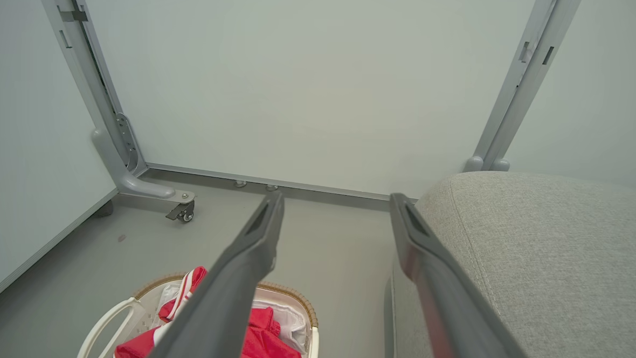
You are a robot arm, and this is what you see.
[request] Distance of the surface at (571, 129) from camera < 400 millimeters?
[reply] no
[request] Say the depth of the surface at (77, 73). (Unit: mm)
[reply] 577
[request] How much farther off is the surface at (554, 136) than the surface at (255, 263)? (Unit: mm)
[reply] 507
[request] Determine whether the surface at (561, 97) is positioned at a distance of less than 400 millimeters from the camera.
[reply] no
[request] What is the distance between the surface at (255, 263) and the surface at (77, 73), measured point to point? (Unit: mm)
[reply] 760
